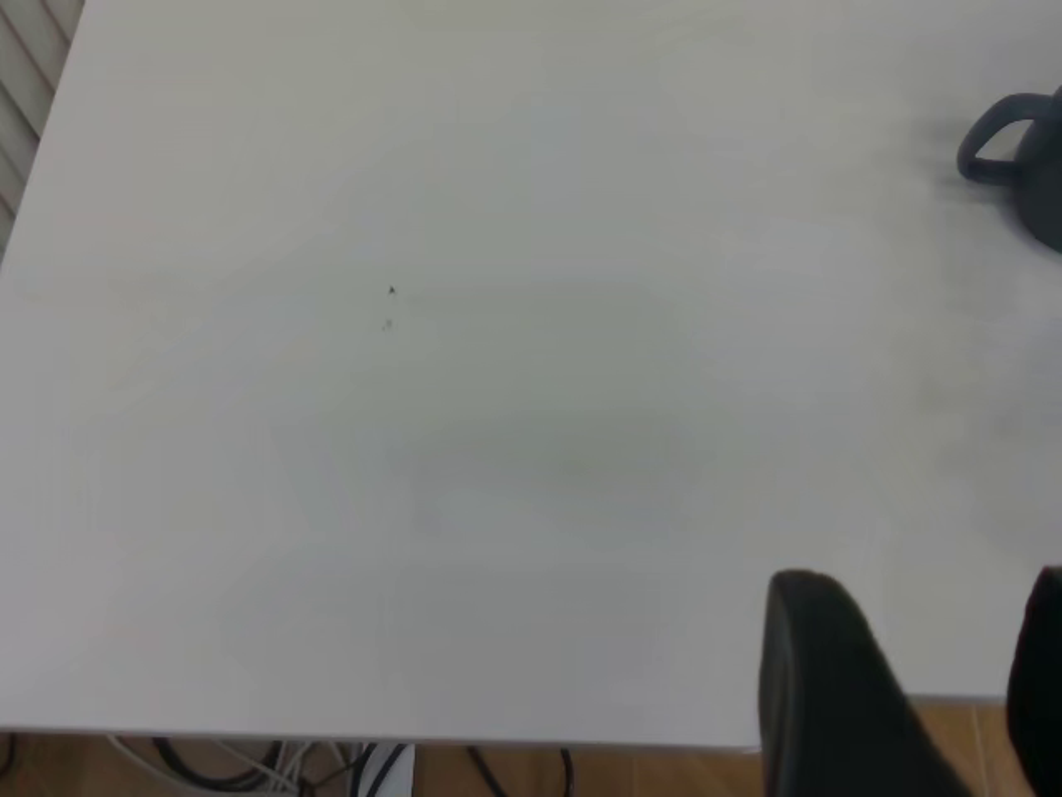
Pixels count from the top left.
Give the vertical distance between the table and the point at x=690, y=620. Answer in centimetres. 0.0 cm
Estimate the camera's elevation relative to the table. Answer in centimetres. 47.2 cm
